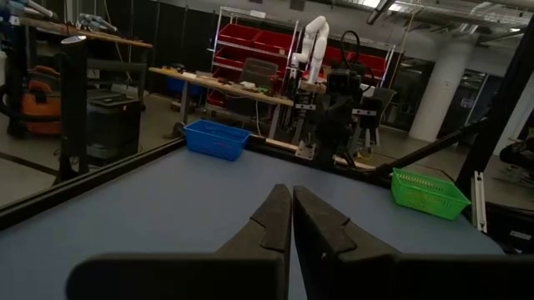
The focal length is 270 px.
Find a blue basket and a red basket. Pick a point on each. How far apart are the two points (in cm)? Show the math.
Blue basket: pixel (215, 140), depth ≈ 64.6 cm
Red basket: pixel (238, 34), depth ≈ 386.9 cm
Offset in the image plane ≈ 170.1 cm
Depth offset = 386.9 - 64.6 = 322.3 cm
Total distance = √(offset in the image plane² + depth offset²) = √(170.1² + 322.3²) = 364.4 cm
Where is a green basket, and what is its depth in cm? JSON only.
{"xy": [430, 195], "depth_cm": 59.9}
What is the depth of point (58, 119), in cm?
236.9
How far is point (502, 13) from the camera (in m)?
3.83
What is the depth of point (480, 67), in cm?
427.8
